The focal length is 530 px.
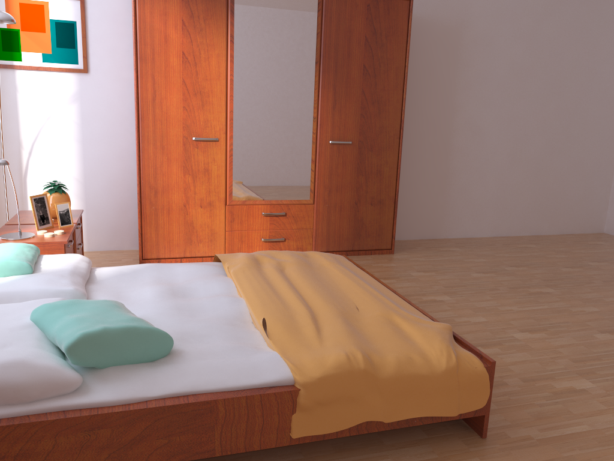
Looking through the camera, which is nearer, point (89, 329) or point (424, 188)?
point (89, 329)

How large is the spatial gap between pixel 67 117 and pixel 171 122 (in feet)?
2.76

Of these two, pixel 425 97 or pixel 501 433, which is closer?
pixel 501 433

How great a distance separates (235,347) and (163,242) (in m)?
2.19

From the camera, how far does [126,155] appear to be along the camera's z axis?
4.06 m

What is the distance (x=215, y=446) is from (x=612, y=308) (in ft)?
9.13

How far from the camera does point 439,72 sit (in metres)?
4.69

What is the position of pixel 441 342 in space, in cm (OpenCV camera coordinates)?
(47, 39, 187)

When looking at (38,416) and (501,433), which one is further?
(501,433)

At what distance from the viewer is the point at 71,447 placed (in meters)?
1.45

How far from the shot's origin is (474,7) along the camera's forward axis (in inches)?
183

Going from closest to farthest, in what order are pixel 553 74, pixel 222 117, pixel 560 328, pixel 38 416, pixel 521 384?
1. pixel 38 416
2. pixel 521 384
3. pixel 560 328
4. pixel 222 117
5. pixel 553 74

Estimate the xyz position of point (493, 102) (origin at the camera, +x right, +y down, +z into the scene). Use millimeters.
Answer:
(1721, -1178, 4916)

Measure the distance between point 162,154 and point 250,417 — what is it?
251 centimetres

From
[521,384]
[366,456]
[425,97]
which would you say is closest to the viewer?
[366,456]

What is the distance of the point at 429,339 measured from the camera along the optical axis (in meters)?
1.90

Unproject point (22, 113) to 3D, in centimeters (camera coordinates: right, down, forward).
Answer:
(-203, -83, 379)

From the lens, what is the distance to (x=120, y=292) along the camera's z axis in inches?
92.6

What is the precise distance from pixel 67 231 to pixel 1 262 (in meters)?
0.72

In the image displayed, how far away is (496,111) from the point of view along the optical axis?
4.95 meters

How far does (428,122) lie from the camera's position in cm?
476

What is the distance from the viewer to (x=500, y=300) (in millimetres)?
3369

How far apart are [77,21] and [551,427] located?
12.5ft
